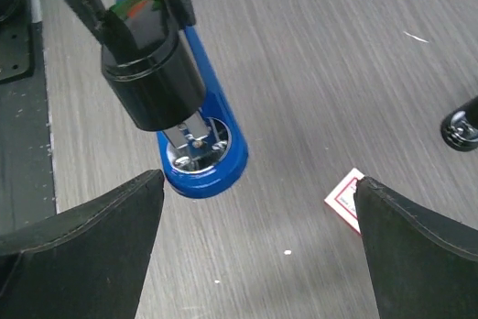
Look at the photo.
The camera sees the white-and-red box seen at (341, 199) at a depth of 29.2 cm.
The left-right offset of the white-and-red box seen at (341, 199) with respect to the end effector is 6.5 cm right.
